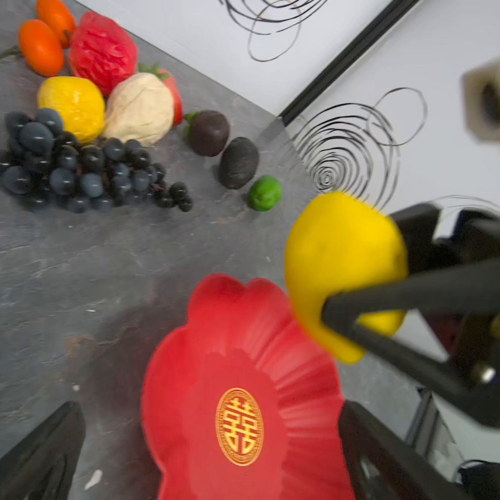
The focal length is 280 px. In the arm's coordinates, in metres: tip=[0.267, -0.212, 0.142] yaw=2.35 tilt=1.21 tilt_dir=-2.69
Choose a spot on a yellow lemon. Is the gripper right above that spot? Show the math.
Yellow lemon: pixel (343, 265)
Spot straight below the gripper: (76, 437)
Error right in the picture ~ 0.055 m
Error up in the picture ~ 0.061 m
Picture right, in the arm's axes = (cos(yaw), sin(yaw)) = (cos(2.35), sin(2.35)) = (-0.703, 0.711)
Picture up, in the arm's axes = (-sin(yaw), cos(yaw)) = (-0.711, -0.703)
Move = error right * picture right + error up * picture up = 0.055 * (-0.703, 0.711) + 0.061 * (-0.711, -0.703) = (-0.082, -0.004) m
Goal = tip + move = (0.267, -0.212) + (-0.082, -0.004) = (0.185, -0.216) m
Length of the move = sqrt((-0.082)**2 + (-0.004)**2) = 0.082 m
Lined up (within 0.02 m)? 0.082 >= 0.02, so no
